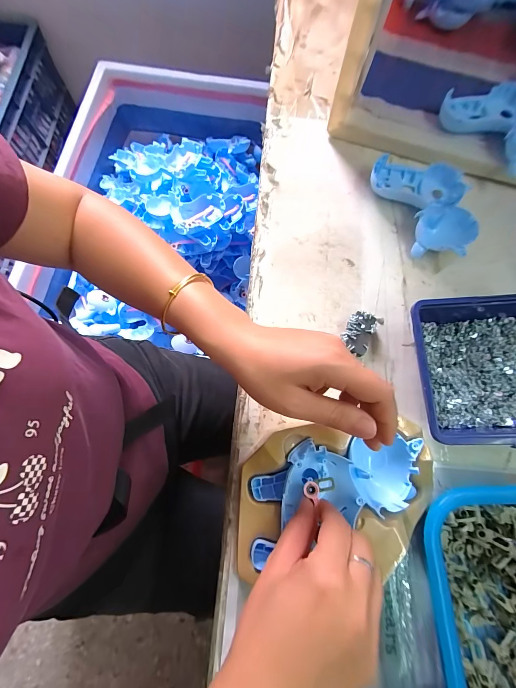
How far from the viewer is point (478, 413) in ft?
1.014

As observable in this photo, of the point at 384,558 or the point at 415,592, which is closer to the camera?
the point at 384,558

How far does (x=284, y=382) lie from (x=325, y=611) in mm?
133

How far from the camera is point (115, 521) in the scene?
0.290 meters

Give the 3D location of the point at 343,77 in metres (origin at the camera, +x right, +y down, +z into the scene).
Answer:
(0.106, -0.329, 0.371)

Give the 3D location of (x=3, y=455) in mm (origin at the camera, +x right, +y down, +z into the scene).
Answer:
(-128, 56, 152)

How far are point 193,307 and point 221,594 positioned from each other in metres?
0.268

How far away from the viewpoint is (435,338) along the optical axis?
0.333 meters

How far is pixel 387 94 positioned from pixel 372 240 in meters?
0.226

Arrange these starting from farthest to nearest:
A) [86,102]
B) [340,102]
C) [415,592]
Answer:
1. [86,102]
2. [340,102]
3. [415,592]

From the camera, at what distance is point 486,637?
10.61 inches

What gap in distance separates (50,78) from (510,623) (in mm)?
1690

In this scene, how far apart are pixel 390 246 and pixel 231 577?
0.411 m

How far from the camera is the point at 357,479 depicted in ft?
0.943

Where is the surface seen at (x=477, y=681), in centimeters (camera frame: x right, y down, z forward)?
(18.5, 28.4, 25.3)

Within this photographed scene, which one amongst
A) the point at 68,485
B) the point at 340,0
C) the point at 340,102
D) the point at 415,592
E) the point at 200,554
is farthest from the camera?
the point at 340,0

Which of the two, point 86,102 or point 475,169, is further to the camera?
point 86,102

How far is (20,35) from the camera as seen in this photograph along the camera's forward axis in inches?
36.65

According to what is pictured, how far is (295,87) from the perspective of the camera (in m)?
0.463

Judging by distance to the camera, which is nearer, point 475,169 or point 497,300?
point 497,300

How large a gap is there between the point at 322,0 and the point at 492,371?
68.3 cm

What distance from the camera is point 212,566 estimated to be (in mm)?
442

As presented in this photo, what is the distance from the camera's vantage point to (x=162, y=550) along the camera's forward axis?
44.5 centimetres
